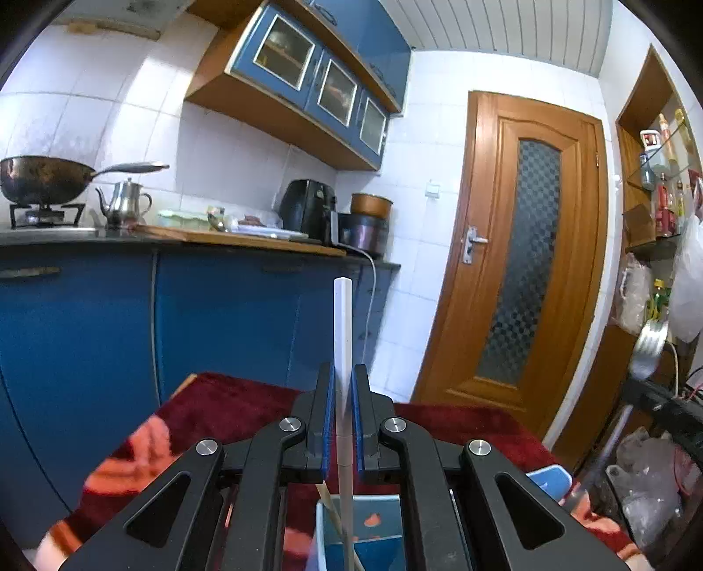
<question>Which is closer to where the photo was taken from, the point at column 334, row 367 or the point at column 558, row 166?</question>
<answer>the point at column 334, row 367</answer>
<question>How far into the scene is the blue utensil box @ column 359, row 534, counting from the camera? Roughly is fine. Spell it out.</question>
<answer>one hundred twenty-three millimetres</answer>
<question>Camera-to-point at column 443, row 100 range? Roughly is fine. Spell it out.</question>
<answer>one thousand two hundred twenty-seven millimetres</answer>
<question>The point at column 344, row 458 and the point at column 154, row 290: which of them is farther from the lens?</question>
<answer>the point at column 154, row 290</answer>
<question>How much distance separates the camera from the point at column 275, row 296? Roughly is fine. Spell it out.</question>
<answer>seven hundred fifty-six millimetres</answer>
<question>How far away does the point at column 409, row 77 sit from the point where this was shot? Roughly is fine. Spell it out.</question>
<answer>one thousand two hundred ninety-six millimetres</answer>
